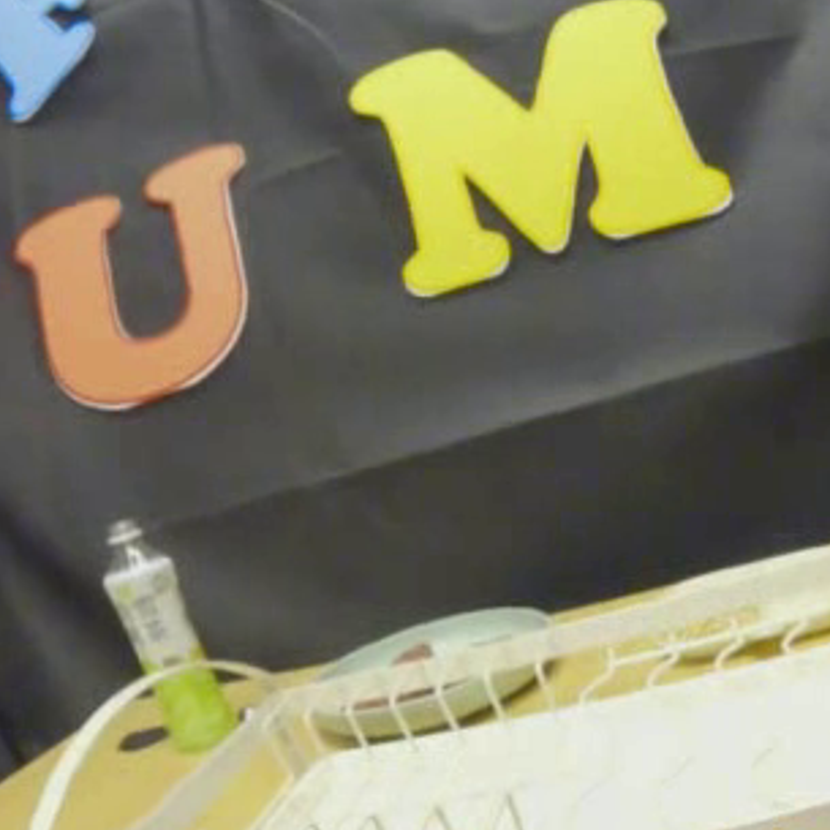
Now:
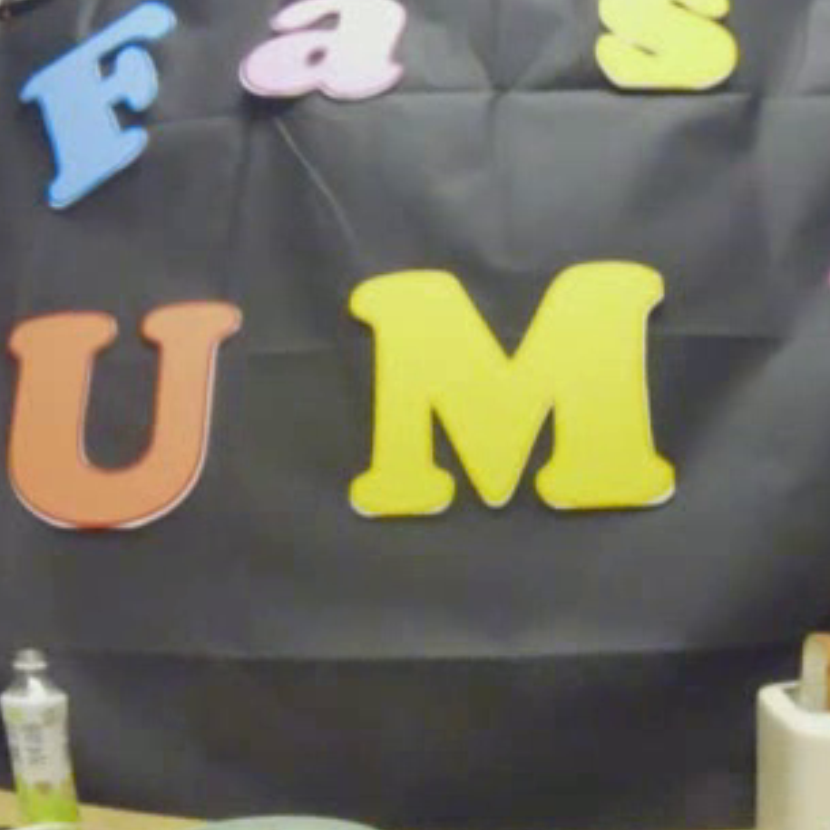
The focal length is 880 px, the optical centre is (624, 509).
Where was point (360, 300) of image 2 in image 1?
[360, 97]
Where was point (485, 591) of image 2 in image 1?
[569, 339]
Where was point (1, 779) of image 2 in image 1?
[129, 672]
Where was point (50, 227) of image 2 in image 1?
[21, 140]
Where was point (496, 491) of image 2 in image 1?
[552, 237]
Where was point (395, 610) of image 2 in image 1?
[483, 383]
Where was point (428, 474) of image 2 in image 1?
[478, 239]
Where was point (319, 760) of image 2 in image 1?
[446, 557]
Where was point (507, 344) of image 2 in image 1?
[521, 98]
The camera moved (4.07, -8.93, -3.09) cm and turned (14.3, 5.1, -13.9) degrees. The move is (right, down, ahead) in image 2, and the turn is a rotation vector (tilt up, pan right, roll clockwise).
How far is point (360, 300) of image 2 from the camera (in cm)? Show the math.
In image 1: (360, 97)
Lens distortion: too large to triangulate
Estimated depth: about 94.0 cm
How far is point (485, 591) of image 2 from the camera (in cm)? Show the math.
In image 1: (569, 339)
Lens distortion: too large to triangulate
Estimated depth: about 90.9 cm
